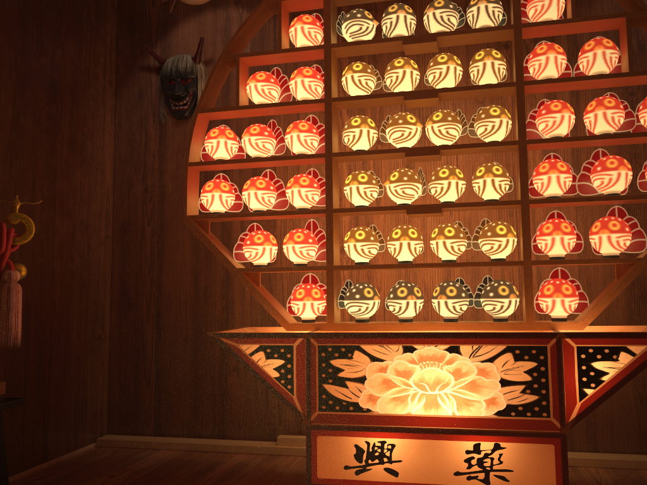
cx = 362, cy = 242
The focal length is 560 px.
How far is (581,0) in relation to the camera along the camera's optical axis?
8.69 ft

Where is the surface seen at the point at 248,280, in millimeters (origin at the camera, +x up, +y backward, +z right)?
(-151, -2202, -449)

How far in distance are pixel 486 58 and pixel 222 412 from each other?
6.85 feet

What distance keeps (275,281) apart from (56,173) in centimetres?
115

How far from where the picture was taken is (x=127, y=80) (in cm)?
311

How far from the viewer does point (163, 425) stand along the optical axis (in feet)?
9.50

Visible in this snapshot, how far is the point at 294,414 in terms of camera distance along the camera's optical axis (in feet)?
9.06

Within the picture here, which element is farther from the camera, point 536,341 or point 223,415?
point 223,415

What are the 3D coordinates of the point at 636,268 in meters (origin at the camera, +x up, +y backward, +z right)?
(-0.09, -1.92, 0.94)

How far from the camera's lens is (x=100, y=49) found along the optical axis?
3.00m

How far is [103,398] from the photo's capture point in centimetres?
293

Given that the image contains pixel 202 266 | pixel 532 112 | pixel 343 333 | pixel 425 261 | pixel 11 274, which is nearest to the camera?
pixel 11 274

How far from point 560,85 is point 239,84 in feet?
4.12

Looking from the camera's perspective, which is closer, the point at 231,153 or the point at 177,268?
the point at 231,153

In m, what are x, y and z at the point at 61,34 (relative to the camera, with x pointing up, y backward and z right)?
(1.01, -2.72, -1.46)

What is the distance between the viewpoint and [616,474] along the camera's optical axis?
2.29 m

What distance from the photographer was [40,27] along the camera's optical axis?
2582mm

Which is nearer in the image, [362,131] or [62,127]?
[362,131]

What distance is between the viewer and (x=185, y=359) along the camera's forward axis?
290 centimetres

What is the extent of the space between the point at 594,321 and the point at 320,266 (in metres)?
1.29

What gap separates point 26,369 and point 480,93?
2.24 metres

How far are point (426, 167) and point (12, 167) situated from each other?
1.85m

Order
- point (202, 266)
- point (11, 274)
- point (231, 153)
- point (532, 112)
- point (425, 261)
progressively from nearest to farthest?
point (11, 274), point (532, 112), point (231, 153), point (425, 261), point (202, 266)
